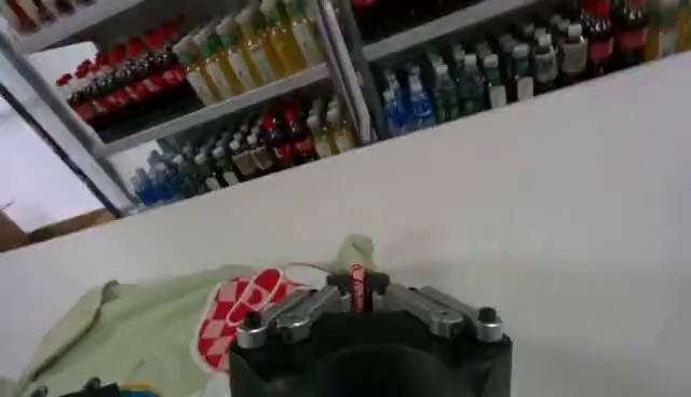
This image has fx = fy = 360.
- The spot at pixel (120, 323) — depth? Answer in a sentence.
- The distance between the lens and the spot at pixel (120, 323) is 32.1 centimetres.
- In this picture, how far from the camera is the spot at pixel (56, 293)? Answer in a sentence.
- The spot at pixel (56, 293) is at a depth of 39.5 centimetres.
- distance camera the spot at pixel (674, 301)
Answer in a sentence.
- Seen from the camera, the spot at pixel (674, 301) lies at a depth of 17.3 centimetres.
- How far back from the lens is the spot at pixel (30, 202)? Answer in a sentence.
- The range from the camera to the spot at pixel (30, 202) is 222.7 centimetres.
- What's the difference between how far the spot at pixel (139, 62) is and how far the spot at pixel (608, 269) is from the camera? Answer in a sentence.
- Seen from the camera, the spot at pixel (139, 62) lies further off than the spot at pixel (608, 269) by about 88.1 centimetres.
- What's the spatial distance between the spot at pixel (139, 62) and the spot at pixel (30, 202)? Answer in a sentence.
- Measured in 3D, the distance from the spot at pixel (139, 62) to the spot at pixel (30, 202) is 183.5 centimetres.
